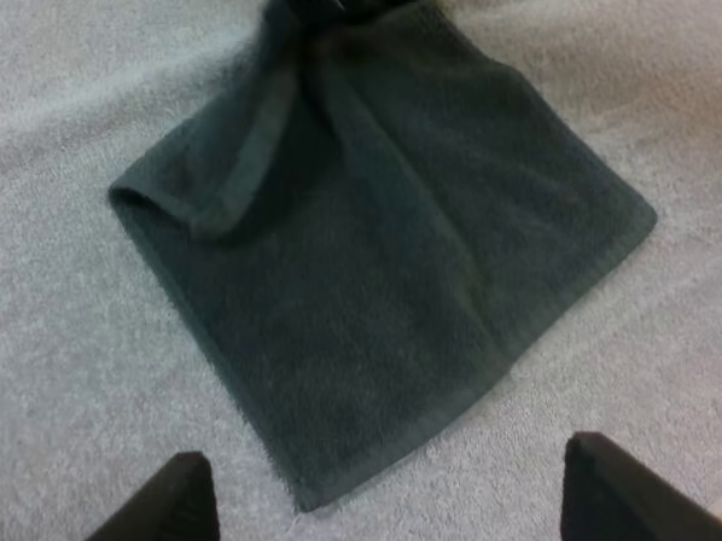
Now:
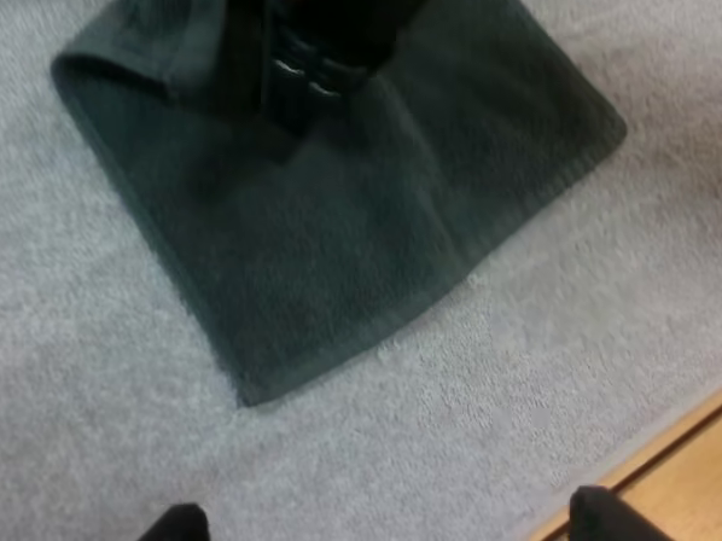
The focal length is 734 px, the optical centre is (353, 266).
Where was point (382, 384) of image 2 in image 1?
[433, 483]
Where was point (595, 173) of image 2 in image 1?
[628, 260]
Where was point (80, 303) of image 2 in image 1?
[145, 418]
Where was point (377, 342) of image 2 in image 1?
[425, 440]
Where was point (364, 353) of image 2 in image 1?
[413, 452]
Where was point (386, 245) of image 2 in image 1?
[429, 345]
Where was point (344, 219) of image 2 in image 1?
[387, 321]
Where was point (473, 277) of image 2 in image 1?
[515, 370]
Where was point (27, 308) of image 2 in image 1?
[97, 426]
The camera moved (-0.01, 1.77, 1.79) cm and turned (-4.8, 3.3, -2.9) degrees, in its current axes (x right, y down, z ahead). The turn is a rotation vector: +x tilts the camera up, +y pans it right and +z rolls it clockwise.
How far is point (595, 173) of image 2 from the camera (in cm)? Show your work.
In image 1: (628, 260)
Lens distortion: small
Without the rotation = (628, 260) rotated by (4.8, -3.3, 2.9) degrees = (583, 212)
Shift in y = 212 − 173 = 39 px
Pixels from centre = 212 − 266 = -54 px
Depth = (focal length × move down − pixels from centre × move ahead) ÷ shift = (734 × 1.77 − (-54) × 1.79) ÷ 39 = (1299.18 − (-96.66)) ÷ 39 = 1395.84 ÷ 39 = 35.8 cm
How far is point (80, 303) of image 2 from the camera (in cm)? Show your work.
In image 1: (145, 418)
Lens distortion: small
Without the rotation = (145, 418) rotated by (4.8, -3.3, 2.9) degrees = (96, 345)
Shift in y = 345 − 303 = 42 px
Pixels from centre = 345 − 266 = 79 px
Depth = (focal length × move down − pixels from centre × move ahead) ÷ shift = (734 × 1.77 − 79 × 1.79) ÷ 42 = (1299.18 − 141.41) ÷ 42 = 1157.77 ÷ 42 = 27.6 cm
